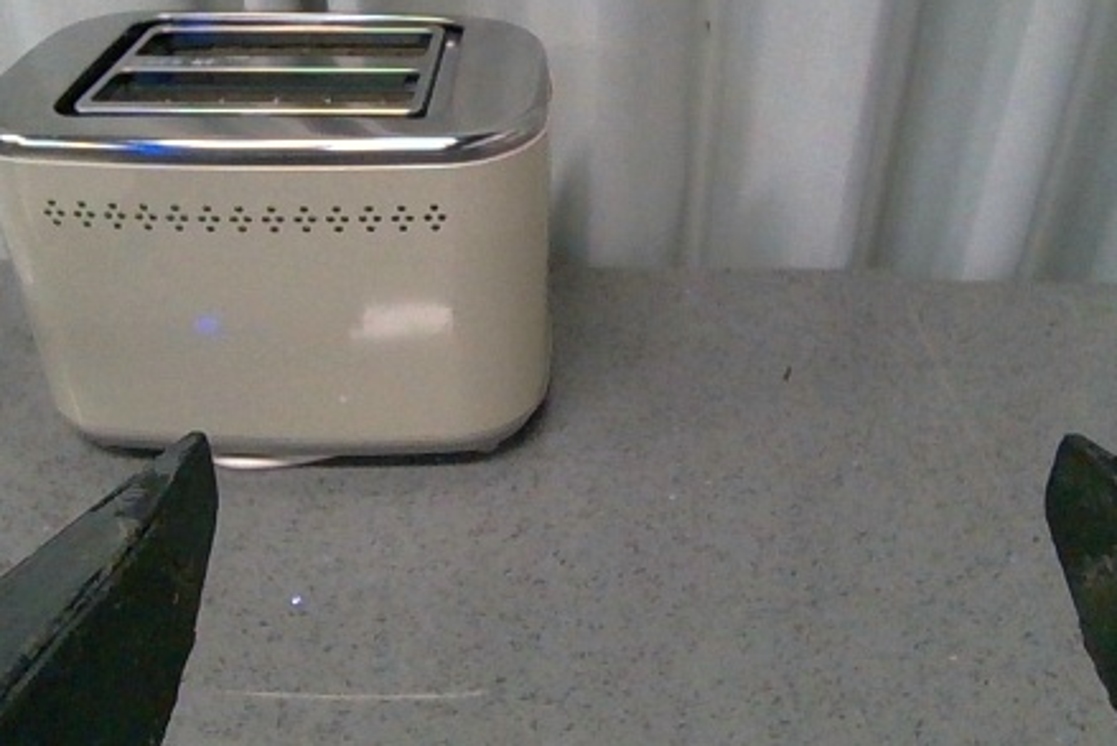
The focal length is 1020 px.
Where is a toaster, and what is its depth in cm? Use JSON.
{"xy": [276, 220], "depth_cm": 41.8}
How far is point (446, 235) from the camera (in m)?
0.424
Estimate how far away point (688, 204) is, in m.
0.693
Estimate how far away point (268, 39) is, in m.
0.509
